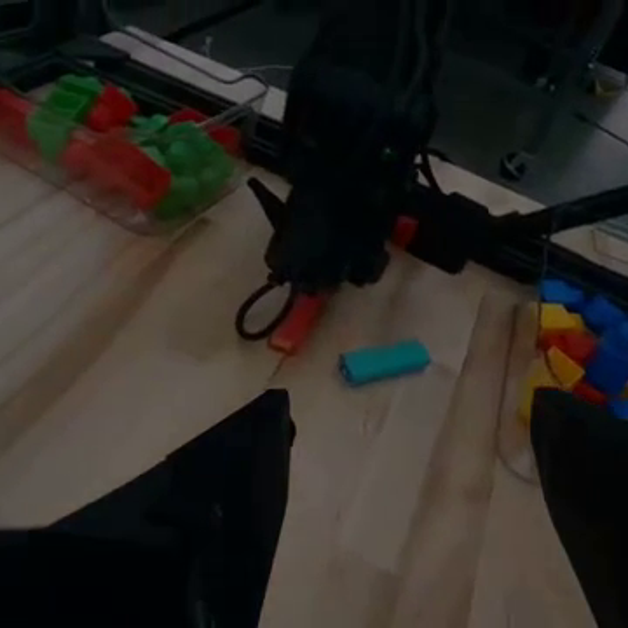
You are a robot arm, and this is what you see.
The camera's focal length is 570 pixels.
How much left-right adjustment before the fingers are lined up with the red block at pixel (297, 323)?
6.8 centimetres to the left
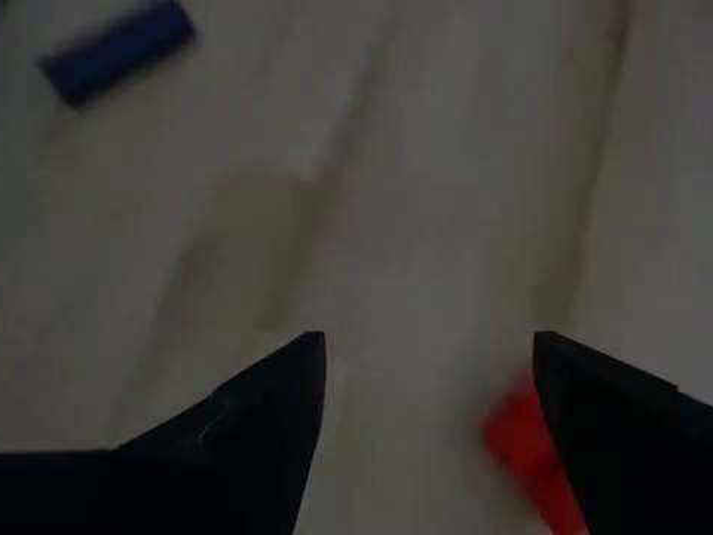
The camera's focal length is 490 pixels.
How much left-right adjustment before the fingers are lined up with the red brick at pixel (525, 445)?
4.4 centimetres to the right
